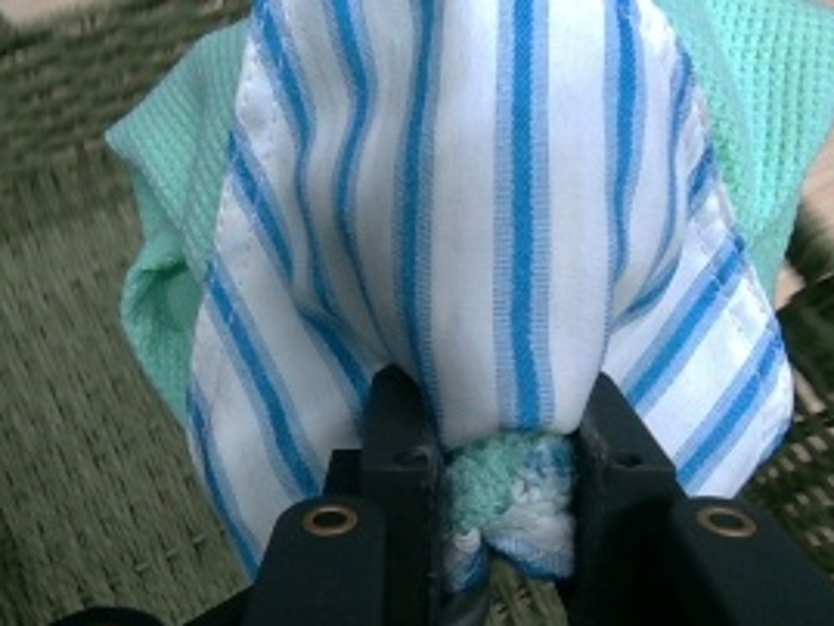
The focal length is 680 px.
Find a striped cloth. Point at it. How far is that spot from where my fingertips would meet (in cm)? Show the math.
Where the fingertips would meet: pixel (485, 416), depth ≈ 11.4 cm
Striped cloth: pixel (475, 233), depth ≈ 8.2 cm
Ahead = object depth − fingertip depth = 8.2 − 11.4 = -3.2 cm
Right of the fingertips ≈ -0.4 cm
Down from the fingertips ≈ -2.4 cm
Distance = √(ahead² + right² + down²) = √((-3.2)² + (-0.4)² + (-2.4)²) = 4.0 cm
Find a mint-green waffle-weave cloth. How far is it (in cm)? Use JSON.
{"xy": [782, 54], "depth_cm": 12.5}
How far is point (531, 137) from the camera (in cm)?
8.1
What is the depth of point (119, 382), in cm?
27.1
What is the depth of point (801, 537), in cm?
24.0
